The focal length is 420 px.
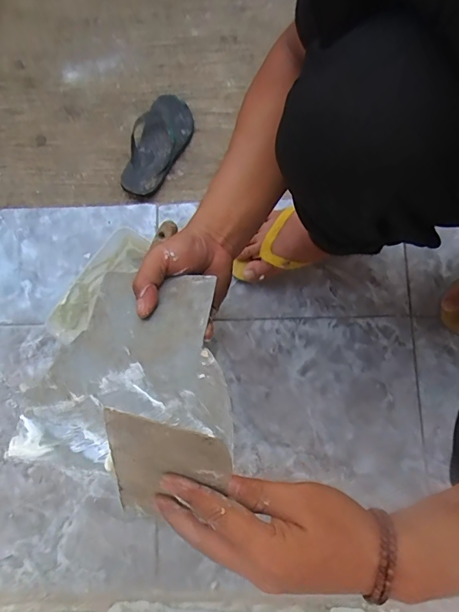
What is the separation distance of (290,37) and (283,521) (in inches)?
17.02

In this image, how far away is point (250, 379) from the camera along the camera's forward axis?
2.152 feet

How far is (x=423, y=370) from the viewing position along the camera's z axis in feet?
2.12

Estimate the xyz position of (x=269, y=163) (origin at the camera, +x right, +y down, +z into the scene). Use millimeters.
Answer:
(40, -143, 430)

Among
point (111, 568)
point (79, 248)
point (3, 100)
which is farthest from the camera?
point (3, 100)

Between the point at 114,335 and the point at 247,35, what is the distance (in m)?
0.75

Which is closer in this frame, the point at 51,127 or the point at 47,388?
the point at 47,388

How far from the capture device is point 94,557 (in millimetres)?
597

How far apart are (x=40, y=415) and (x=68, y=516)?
1.118ft

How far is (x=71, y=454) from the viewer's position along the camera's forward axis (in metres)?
0.34

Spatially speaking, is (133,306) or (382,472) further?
(382,472)

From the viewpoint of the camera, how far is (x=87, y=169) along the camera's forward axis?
0.76 meters

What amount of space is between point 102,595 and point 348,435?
419 millimetres

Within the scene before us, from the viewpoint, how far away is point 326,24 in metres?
0.33

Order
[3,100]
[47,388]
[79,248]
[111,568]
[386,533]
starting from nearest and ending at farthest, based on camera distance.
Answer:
[386,533] < [47,388] < [111,568] < [79,248] < [3,100]

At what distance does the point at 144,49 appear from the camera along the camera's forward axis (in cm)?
83.6

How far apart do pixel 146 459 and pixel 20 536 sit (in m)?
0.47

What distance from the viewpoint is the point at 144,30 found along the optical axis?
0.84m

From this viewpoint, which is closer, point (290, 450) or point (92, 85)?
point (290, 450)

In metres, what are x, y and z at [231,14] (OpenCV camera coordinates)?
(0.002, -0.581, 0.857)

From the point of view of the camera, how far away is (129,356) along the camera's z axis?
37.0cm

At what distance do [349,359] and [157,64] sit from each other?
2.175 ft

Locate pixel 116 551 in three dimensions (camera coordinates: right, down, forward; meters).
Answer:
(-0.165, 0.360, 0.602)
